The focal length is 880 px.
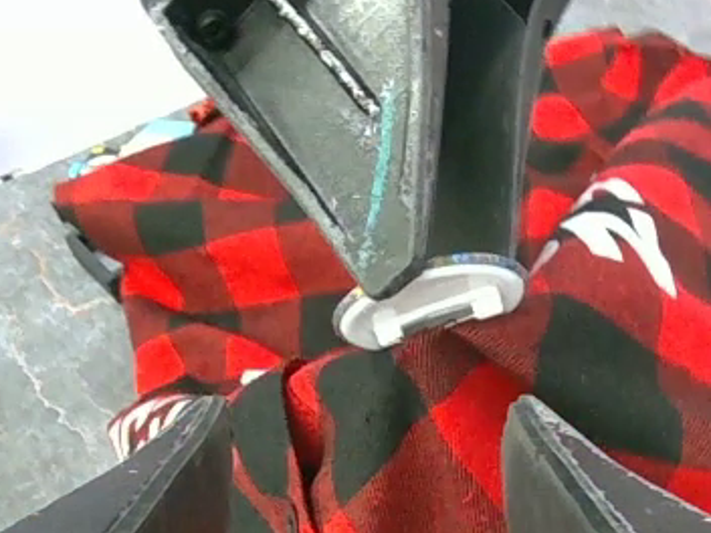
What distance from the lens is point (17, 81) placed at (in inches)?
30.13

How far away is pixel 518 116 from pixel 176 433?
0.404 ft

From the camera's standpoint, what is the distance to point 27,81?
0.77m

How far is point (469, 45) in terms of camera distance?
8.43 inches

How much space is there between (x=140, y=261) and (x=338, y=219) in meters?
0.35

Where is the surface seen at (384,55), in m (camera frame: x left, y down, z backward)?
(-0.006, -0.043, -0.181)

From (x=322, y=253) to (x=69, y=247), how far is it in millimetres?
248

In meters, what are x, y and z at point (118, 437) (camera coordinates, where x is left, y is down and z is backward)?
(0.124, 0.090, -0.457)

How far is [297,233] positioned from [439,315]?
281 millimetres

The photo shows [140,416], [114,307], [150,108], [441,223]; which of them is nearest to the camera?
[441,223]

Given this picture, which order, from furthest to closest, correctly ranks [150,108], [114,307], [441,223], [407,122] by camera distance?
[150,108] → [114,307] → [441,223] → [407,122]

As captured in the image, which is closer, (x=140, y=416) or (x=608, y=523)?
(x=608, y=523)

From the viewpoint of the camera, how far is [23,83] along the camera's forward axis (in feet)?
2.52

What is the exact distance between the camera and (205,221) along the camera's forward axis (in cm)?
48.5

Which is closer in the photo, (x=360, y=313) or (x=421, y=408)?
(x=360, y=313)

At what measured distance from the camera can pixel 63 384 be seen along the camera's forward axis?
1.685ft

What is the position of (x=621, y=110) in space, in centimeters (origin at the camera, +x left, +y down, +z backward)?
(-15.6, -9.1, -51.2)

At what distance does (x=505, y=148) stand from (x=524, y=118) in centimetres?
1.1

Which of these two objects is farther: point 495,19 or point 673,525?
point 495,19

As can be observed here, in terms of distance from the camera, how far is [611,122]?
51.0cm

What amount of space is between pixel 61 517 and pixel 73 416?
0.42 meters

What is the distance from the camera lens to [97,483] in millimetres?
102

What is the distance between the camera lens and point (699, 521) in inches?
3.50
